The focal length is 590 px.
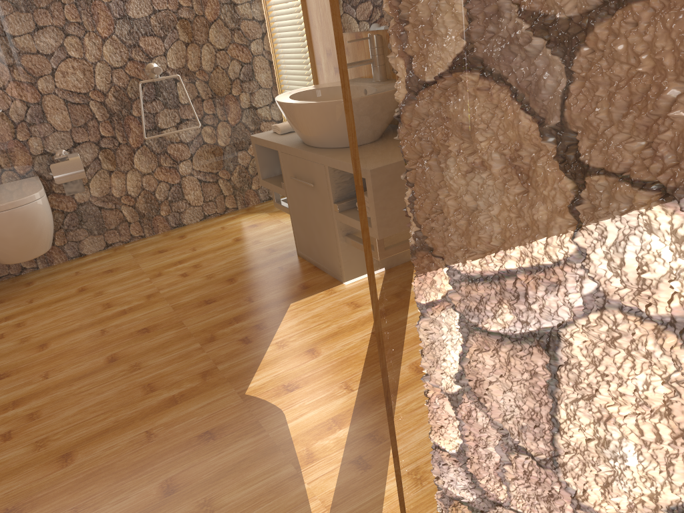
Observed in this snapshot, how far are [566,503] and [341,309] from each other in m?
1.90

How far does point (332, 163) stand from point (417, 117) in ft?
6.06

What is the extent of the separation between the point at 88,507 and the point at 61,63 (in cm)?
238

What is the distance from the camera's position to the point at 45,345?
2.45 m

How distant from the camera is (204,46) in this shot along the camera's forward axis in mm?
3399

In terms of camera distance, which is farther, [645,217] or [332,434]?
[332,434]

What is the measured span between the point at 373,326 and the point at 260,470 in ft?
2.51

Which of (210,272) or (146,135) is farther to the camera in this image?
(146,135)

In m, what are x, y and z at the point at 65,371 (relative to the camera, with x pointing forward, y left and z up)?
(2.23, 1.04, -0.43)

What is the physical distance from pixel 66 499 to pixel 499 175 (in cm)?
162

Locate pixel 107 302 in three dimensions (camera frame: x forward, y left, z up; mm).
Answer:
(2763, 1095, -213)

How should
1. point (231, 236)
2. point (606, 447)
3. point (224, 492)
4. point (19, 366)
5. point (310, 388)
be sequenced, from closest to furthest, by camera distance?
point (606, 447) < point (224, 492) < point (310, 388) < point (19, 366) < point (231, 236)

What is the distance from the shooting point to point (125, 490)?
1596mm

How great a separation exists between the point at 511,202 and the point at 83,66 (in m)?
3.22

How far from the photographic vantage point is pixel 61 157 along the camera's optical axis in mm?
3116

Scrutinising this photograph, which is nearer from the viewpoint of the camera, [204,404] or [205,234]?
[204,404]

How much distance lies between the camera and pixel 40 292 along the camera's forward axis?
2.99 meters

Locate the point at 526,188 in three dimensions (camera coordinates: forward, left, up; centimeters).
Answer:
(41, -13, 5)

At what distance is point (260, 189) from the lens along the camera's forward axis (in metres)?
3.81

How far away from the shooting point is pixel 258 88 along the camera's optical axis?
11.9ft

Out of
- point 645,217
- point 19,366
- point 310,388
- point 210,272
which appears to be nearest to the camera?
point 645,217

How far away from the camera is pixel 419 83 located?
0.47 meters

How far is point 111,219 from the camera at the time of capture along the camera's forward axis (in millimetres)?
3402
